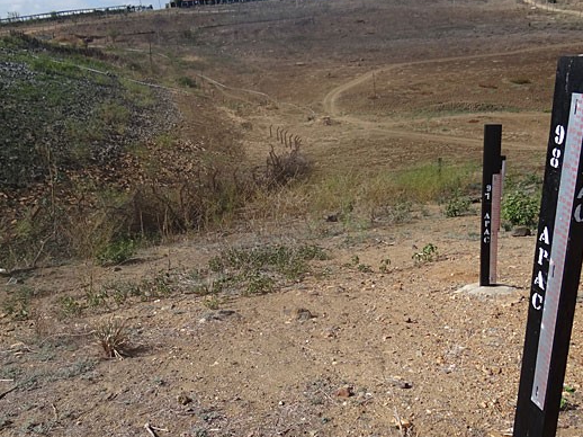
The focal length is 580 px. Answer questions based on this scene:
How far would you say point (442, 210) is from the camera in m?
8.95

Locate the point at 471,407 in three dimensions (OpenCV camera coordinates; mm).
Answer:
(935, 982, 3008)

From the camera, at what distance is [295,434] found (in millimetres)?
2920

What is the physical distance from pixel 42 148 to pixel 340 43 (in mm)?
41889

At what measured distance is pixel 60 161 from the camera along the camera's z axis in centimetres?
1228

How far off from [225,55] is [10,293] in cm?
4433

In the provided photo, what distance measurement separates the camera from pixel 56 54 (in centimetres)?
3182

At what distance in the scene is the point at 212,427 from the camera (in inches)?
120

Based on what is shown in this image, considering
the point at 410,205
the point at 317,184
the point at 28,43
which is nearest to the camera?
the point at 410,205

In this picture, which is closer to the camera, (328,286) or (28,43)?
(328,286)

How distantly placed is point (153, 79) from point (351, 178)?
21.7 metres

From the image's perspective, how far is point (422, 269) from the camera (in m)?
5.40

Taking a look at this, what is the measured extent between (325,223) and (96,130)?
9.06 metres

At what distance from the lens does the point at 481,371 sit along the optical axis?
3.38m

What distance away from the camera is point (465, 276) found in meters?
4.99

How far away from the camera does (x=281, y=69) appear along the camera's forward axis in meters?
39.2

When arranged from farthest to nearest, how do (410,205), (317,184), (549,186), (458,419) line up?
(317,184) > (410,205) > (458,419) > (549,186)

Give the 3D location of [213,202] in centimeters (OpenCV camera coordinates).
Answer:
(-128, -27, 952)

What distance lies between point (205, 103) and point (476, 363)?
2418cm

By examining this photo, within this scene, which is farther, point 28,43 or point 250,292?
point 28,43

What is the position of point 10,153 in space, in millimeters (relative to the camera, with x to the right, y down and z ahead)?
(-5762, -1327, 11960)

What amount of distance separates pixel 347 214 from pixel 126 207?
3.32 metres

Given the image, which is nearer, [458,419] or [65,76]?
[458,419]
